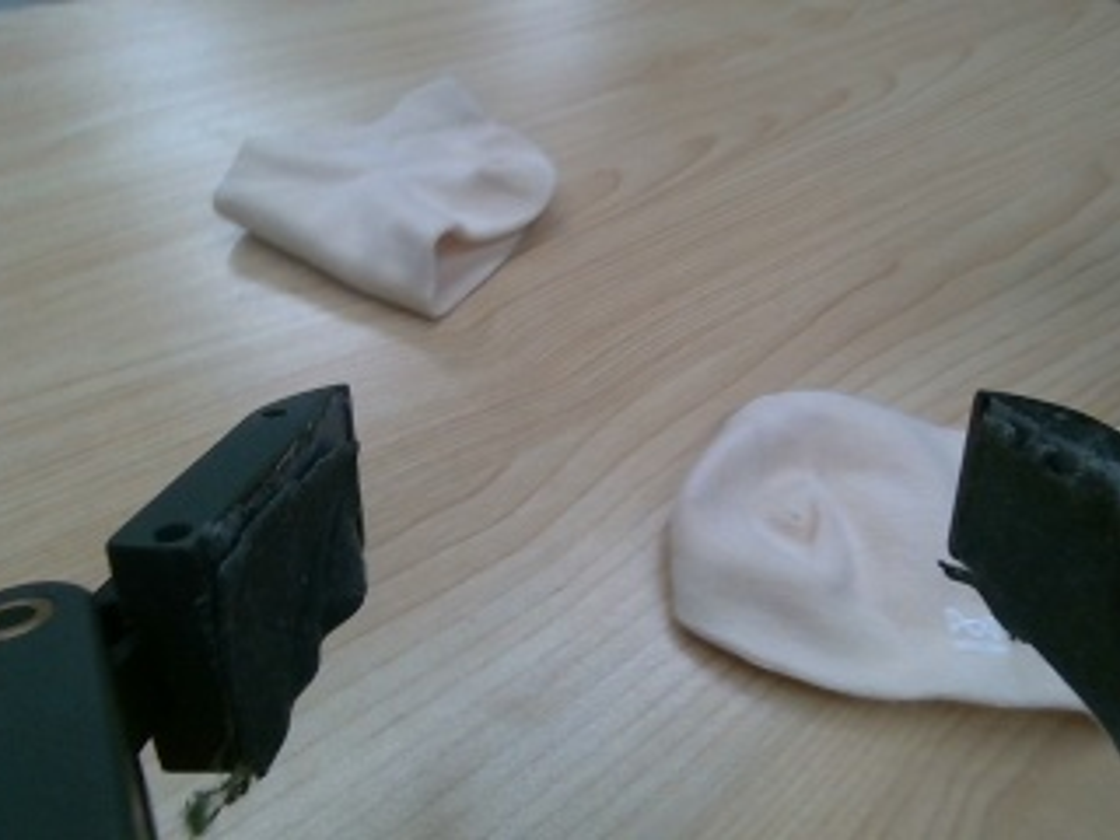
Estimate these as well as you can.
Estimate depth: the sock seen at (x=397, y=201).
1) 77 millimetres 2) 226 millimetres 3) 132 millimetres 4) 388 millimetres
2
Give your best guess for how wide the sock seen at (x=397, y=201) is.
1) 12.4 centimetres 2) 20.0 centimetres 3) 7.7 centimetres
3
